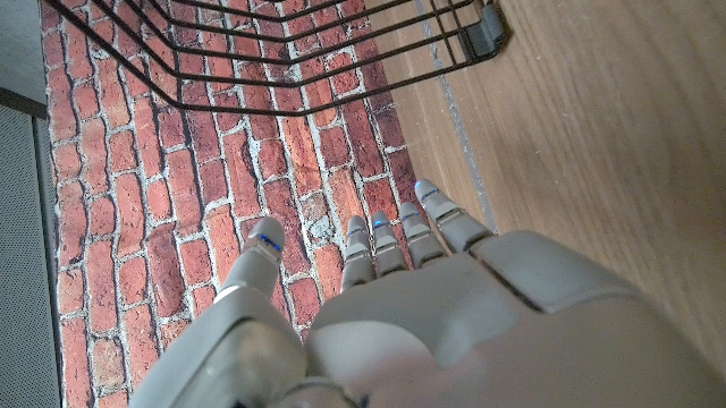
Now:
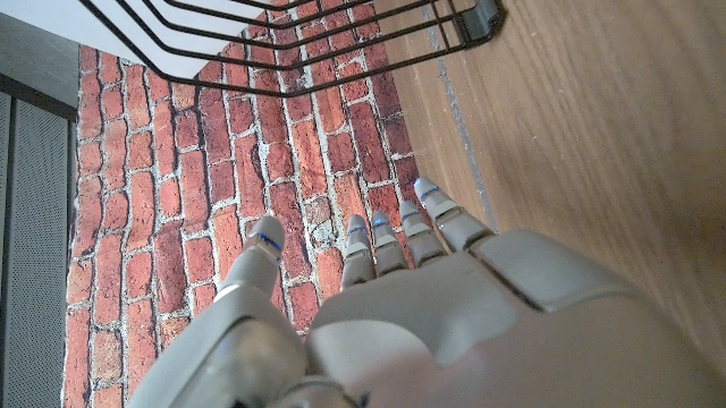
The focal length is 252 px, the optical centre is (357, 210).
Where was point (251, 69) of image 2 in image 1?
[235, 61]
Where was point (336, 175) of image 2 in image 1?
[330, 170]
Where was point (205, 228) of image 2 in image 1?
[200, 230]
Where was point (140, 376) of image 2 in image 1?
[143, 380]
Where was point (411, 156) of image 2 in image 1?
[404, 149]
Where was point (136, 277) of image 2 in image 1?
[131, 282]
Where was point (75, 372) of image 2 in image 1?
[76, 381]
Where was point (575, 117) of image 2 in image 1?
[578, 141]
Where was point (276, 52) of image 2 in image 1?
[260, 43]
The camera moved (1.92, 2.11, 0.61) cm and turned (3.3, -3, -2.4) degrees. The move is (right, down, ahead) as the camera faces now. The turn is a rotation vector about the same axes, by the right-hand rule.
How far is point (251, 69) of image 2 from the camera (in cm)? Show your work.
Same point in image 1: (235, 61)
Lens distortion: small, but non-square pixels can throw off triangulation
Depth ~ 63.0 cm
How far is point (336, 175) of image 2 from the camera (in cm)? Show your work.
Same point in image 1: (330, 170)
Lens distortion: small
Corrected for the turn = (330, 170) rotated by (-3.3, 3, 2.4) degrees = (345, 184)
Parallax in x = 345 - 336 = 9 px, too small to triangulate
Depth ~ 55.0 cm
